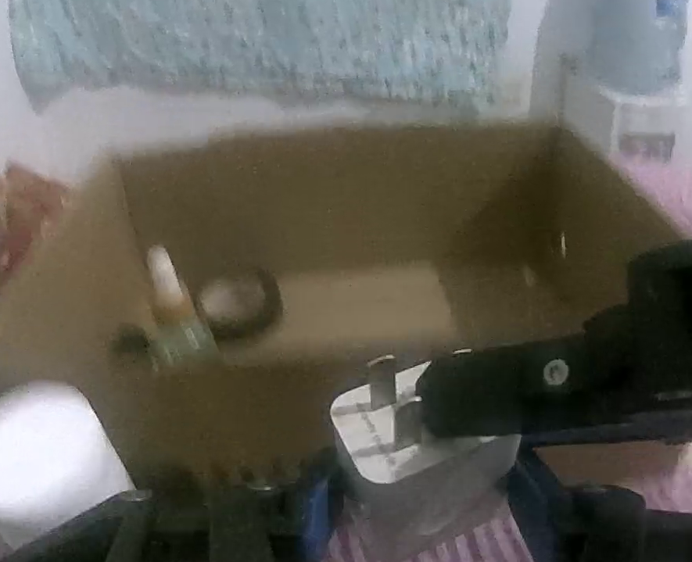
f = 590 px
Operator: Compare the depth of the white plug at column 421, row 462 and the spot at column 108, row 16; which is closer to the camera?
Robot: I'd say the white plug at column 421, row 462.
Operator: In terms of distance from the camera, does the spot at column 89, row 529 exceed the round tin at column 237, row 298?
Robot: no
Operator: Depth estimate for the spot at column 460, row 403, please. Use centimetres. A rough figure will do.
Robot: The camera is 12 cm from the spot at column 460, row 403.
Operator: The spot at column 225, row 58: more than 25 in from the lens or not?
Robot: yes
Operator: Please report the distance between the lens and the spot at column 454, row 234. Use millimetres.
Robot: Somewhere near 413 mm.
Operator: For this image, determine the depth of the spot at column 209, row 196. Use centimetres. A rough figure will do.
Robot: It's 39 cm away.
